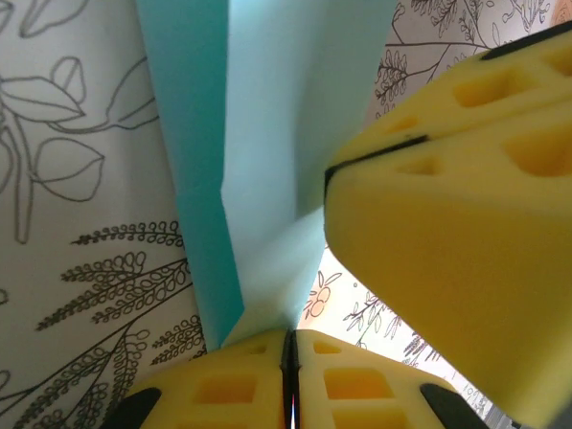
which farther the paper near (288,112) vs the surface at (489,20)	surface at (489,20)
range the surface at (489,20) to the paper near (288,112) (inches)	4
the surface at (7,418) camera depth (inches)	2
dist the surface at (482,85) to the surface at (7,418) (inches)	4
